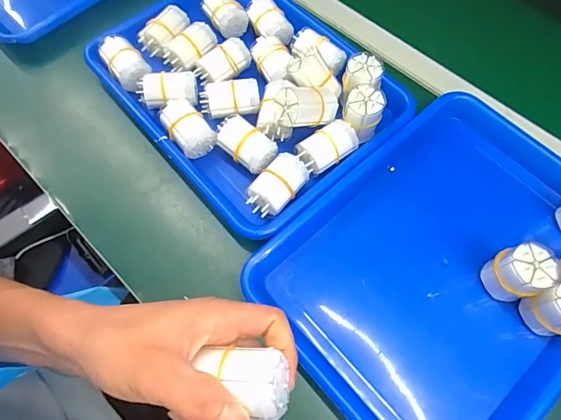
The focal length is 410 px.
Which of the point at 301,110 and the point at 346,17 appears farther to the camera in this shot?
the point at 346,17

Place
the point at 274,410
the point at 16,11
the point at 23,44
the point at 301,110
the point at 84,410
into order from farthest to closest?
the point at 16,11 → the point at 23,44 → the point at 84,410 → the point at 301,110 → the point at 274,410

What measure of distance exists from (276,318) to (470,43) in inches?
24.45

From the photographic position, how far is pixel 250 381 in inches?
9.37

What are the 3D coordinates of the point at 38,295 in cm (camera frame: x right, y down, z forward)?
(-16.9, 5.9, 28.8)

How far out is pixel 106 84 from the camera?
45.8 centimetres

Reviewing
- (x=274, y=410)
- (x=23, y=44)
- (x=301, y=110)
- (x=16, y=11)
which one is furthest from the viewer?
(x=16, y=11)

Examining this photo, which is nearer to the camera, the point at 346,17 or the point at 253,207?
the point at 253,207

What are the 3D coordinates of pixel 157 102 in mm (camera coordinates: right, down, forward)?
(-138, -121, 454)

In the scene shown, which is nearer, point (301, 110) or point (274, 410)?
point (274, 410)

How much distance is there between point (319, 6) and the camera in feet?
1.820

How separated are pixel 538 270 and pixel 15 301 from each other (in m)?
0.394

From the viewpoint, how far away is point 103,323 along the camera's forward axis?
9.93 inches

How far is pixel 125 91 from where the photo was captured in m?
0.471

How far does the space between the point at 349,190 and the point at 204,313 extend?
0.212 meters

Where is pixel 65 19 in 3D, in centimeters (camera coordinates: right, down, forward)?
(-28.8, -25.6, 53.3)

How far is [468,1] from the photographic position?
2.087ft

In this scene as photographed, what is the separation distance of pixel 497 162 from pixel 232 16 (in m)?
0.350

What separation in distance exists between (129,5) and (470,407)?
24.96 inches

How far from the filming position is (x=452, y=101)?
1.504 feet

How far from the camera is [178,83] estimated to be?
445 mm

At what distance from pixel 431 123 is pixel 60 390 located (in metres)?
0.488

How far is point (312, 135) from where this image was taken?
0.424 metres
